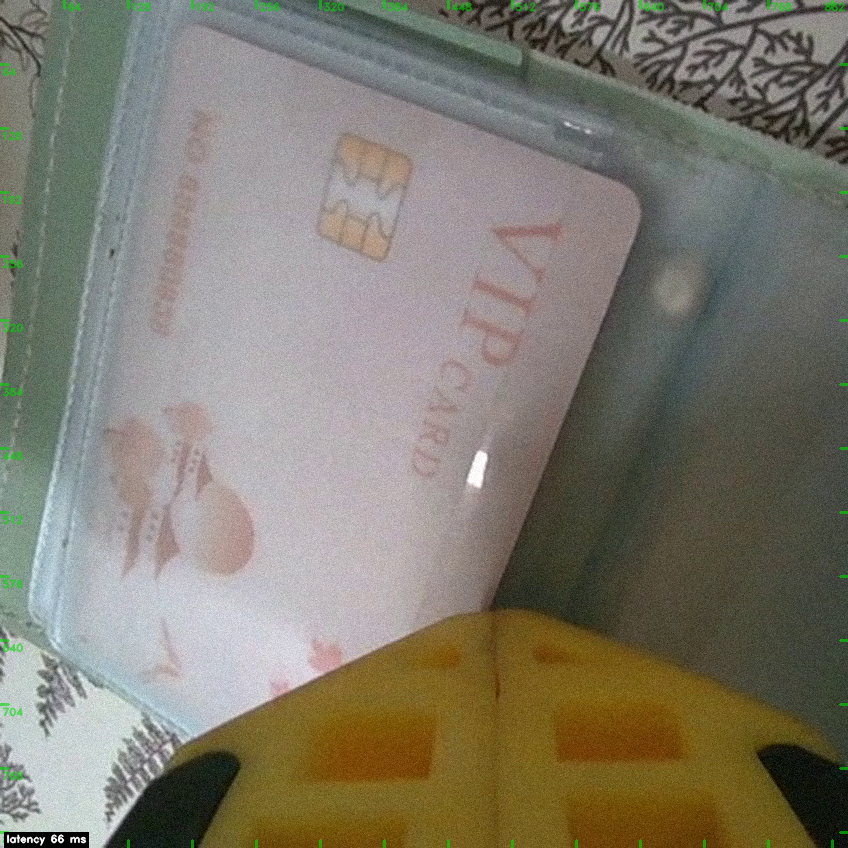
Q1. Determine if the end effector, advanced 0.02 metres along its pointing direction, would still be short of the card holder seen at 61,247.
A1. yes

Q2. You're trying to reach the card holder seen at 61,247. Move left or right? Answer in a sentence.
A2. From the hand's current position, the card holder seen at 61,247 is to the left.

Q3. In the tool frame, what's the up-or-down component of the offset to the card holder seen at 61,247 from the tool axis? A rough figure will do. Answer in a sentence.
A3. Relative to where the jaws point in the wrist view, the card holder seen at 61,247 is 0.04 metres up.

